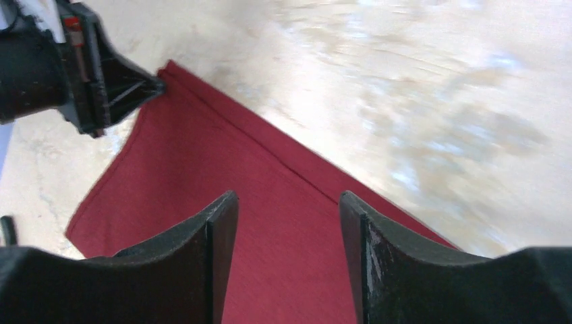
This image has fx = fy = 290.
how far to the cloth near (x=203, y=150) from the fingertips
Tell me briefly.
Close to 0.172 m.
